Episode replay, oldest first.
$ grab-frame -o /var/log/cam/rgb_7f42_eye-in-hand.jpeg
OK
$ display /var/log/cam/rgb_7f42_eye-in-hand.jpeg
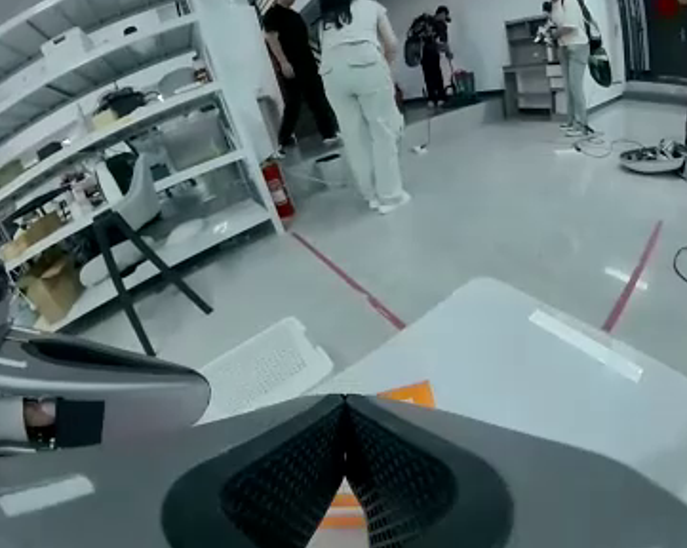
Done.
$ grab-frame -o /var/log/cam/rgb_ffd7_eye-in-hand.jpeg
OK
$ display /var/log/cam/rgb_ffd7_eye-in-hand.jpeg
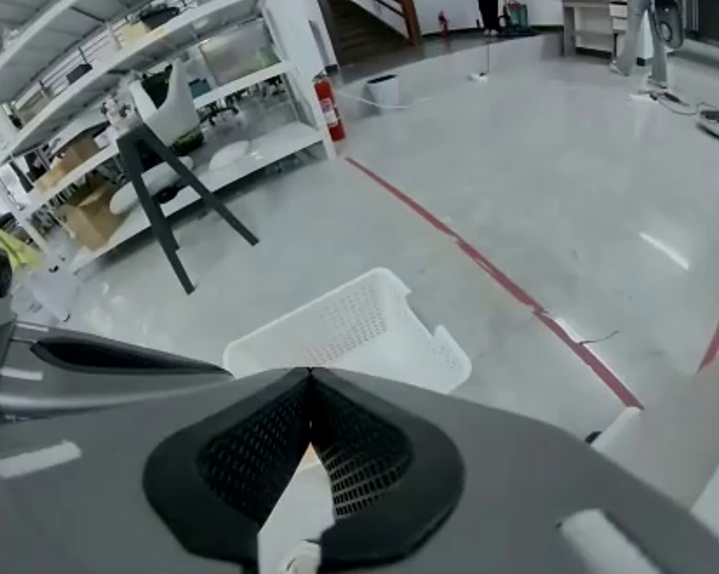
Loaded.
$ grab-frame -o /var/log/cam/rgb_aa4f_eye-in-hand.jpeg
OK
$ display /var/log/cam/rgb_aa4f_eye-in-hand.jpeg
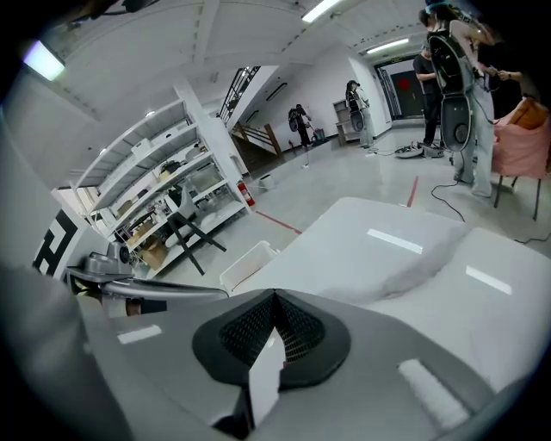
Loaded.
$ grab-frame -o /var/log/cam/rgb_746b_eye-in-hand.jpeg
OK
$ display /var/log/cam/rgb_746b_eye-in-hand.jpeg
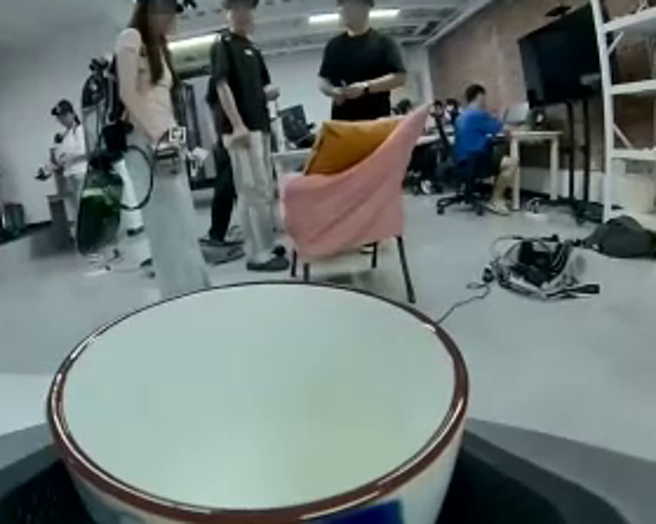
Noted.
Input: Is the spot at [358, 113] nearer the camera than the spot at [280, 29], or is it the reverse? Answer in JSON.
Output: {"value": "spot at [358, 113]"}
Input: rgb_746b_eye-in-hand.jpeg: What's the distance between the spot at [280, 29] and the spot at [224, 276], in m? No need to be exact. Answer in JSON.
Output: {"value_m": 4.0}
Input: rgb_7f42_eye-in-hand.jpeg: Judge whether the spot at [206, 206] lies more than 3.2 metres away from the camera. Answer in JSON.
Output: {"value": false}
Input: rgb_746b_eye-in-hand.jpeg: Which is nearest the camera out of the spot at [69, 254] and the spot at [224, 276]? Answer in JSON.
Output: {"value": "spot at [224, 276]"}
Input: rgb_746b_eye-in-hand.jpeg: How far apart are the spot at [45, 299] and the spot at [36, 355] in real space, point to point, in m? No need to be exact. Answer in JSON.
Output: {"value_m": 0.9}
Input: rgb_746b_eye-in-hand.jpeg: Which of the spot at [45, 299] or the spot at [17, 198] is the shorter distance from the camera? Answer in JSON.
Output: {"value": "spot at [45, 299]"}
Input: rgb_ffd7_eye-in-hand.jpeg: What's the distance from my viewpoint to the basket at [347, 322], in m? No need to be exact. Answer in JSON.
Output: {"value_m": 0.6}
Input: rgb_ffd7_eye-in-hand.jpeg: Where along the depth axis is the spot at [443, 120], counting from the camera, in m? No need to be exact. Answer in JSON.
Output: {"value_m": 1.4}
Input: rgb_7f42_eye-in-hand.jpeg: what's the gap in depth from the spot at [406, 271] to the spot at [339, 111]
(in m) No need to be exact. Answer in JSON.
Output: {"value_m": 0.3}
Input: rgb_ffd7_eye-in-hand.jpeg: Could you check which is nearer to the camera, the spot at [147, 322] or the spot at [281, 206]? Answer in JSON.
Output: {"value": "spot at [147, 322]"}
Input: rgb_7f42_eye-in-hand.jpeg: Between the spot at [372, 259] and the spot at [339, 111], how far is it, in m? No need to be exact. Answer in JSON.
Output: {"value_m": 0.9}
